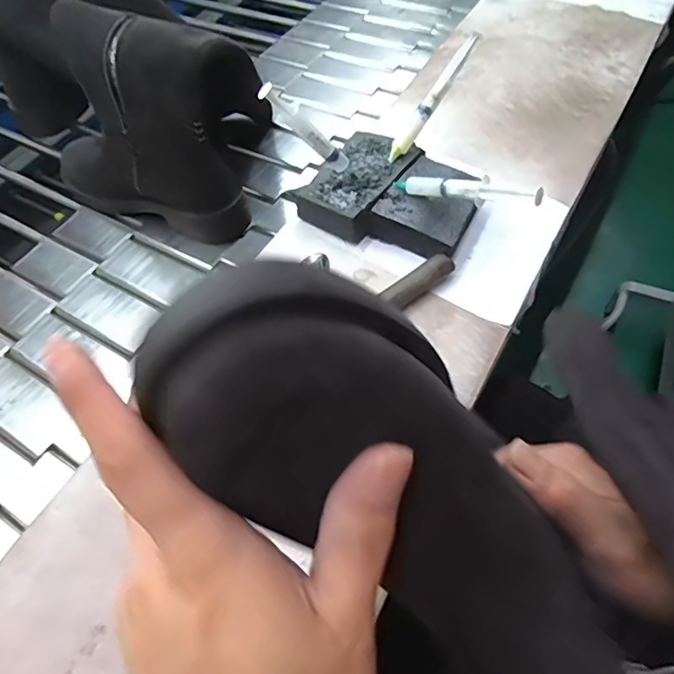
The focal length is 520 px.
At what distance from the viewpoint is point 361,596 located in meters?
0.164

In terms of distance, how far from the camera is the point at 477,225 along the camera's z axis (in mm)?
521

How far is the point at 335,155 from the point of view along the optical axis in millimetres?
510

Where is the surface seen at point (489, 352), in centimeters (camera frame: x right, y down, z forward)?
(13.2, 1.3, 45.1)

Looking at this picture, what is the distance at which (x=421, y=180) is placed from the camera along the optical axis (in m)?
0.498

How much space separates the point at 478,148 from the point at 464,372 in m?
0.287

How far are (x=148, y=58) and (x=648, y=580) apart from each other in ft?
1.769

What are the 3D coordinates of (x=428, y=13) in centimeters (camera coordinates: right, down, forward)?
(15.8, -55.7, 90.4)

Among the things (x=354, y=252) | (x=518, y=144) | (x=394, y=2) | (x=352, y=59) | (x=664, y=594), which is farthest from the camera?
(x=394, y=2)

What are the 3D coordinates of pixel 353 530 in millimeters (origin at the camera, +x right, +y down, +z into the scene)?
(5, 60, 162)

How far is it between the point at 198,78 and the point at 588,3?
618mm

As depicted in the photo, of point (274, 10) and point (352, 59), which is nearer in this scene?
point (352, 59)

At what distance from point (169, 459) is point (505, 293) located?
388 mm

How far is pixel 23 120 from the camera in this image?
2.450 feet

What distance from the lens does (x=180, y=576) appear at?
0.517 feet

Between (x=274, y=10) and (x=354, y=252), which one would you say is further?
(x=274, y=10)

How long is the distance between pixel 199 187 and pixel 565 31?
534 mm

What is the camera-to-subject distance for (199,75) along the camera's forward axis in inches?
19.15

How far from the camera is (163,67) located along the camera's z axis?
1.585 feet

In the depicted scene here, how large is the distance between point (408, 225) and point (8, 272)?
1.537 feet

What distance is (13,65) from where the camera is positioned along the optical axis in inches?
26.90

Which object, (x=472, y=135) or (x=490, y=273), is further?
(x=472, y=135)

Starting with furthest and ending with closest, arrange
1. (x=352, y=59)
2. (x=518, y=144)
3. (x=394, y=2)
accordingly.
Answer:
(x=394, y=2)
(x=352, y=59)
(x=518, y=144)
